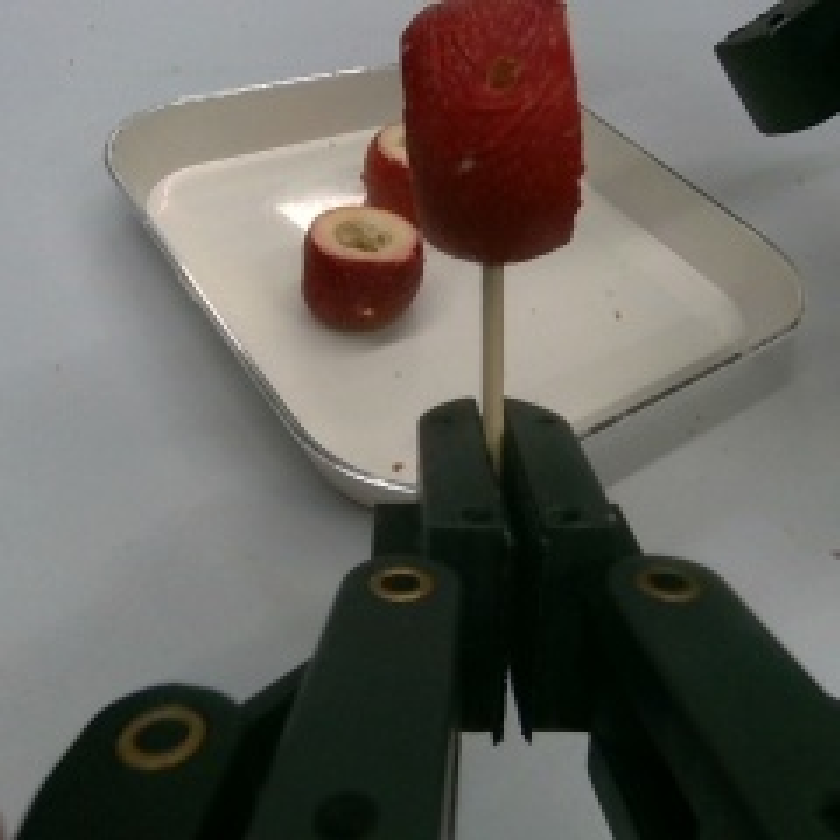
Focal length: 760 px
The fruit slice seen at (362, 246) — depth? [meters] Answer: It's about 0.188 m away.
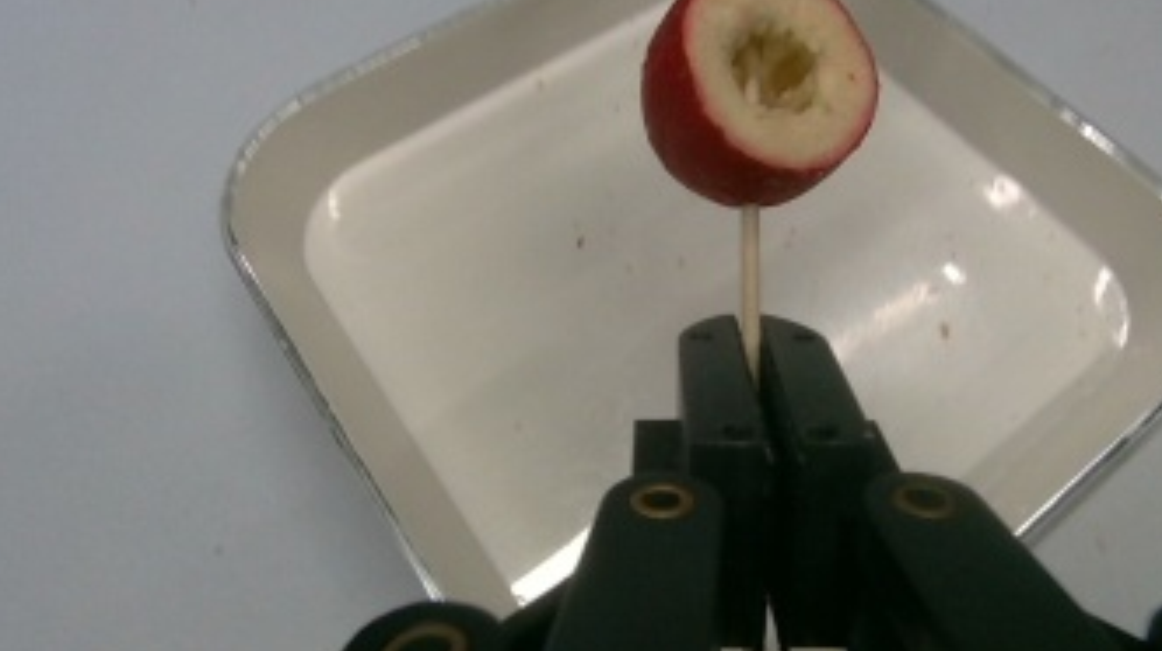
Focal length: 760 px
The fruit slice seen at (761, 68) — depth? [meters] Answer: It's about 0.083 m away.
